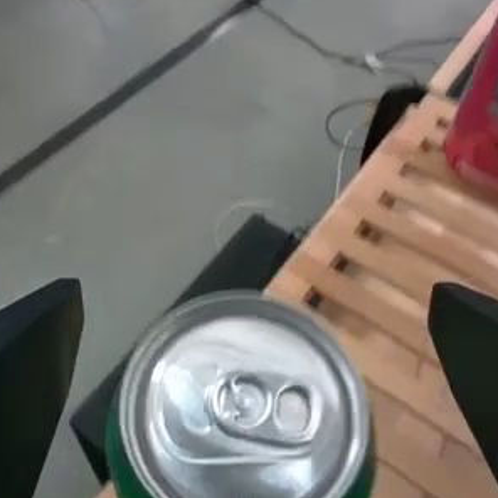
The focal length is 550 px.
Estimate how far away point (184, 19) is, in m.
2.154
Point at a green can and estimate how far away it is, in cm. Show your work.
Pixel: (243, 404)
Endpoints: (111, 397), (365, 397)
Size in the image = 365 - 111 = 254 px
Real size: about 5.6 cm
Distance = focal length * real size / size in the image = 550 * 5.6 / 254 = 12.1 cm
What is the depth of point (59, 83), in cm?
191.9
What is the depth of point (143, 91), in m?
1.887
